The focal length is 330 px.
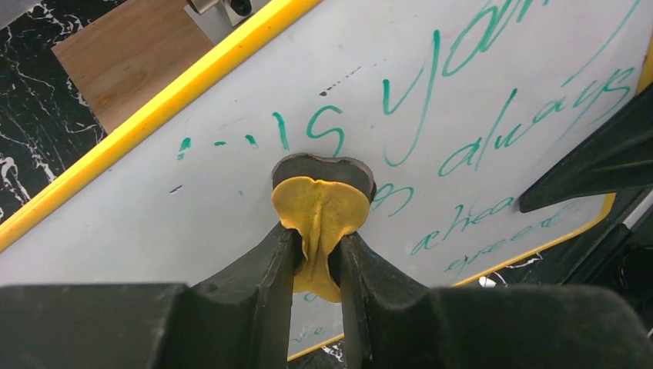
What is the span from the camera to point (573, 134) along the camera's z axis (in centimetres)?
15.2

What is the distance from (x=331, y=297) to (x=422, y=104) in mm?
84

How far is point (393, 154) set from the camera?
136mm

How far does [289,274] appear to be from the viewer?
0.121 metres

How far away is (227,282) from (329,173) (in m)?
0.057

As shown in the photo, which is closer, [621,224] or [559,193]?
[559,193]

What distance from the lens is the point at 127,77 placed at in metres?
0.418

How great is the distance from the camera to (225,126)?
0.112m

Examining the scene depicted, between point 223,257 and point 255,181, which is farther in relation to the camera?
point 223,257

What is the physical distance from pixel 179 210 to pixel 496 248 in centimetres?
21.4

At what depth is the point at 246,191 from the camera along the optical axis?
13.7cm

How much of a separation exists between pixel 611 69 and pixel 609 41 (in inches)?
0.62

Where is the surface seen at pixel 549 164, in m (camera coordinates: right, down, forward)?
(0.117, -0.012, 0.168)

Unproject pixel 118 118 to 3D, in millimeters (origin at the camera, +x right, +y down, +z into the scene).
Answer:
(-248, -85, 406)

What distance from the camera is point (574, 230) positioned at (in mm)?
238

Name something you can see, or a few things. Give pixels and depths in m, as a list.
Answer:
- yellow eraser (322,206): 0.122 m
- whiteboard (231,207): 0.142 m

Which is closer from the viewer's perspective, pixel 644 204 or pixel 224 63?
pixel 224 63

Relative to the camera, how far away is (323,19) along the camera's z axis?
0.303ft
